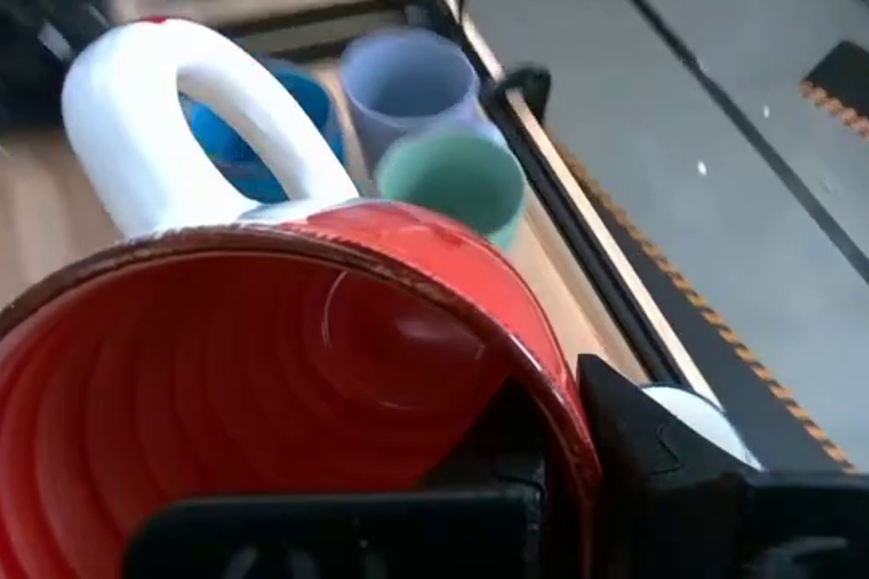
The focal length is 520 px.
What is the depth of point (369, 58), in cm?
36.3
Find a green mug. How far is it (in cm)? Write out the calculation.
Pixel: (448, 171)
Opposite edges: (391, 147), (523, 206)
Size in the image = √((523 - 391)² + (206 - 147)²) = 145 px
True size ≈ 8.7 cm
Depth = focal length × true size / size in the image = 520 × 8.7 / 145 = 31.2 cm
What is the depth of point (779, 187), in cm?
172.1
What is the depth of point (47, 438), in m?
0.092
